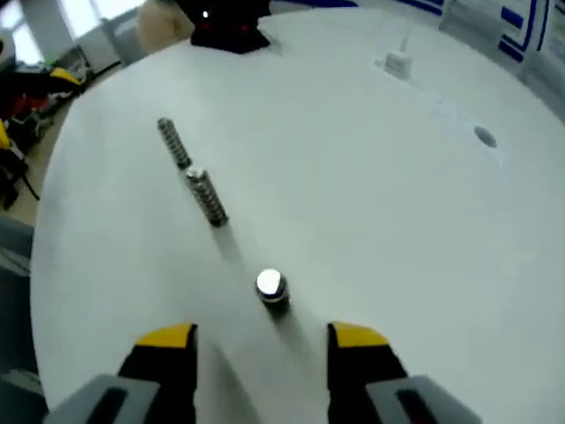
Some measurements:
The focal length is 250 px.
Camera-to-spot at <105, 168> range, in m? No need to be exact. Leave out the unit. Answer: 0.24
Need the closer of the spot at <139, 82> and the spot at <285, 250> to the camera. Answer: spot at <285, 250>
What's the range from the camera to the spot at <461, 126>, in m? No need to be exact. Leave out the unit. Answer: 0.24
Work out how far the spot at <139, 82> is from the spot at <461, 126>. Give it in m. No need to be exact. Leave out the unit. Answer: 0.57
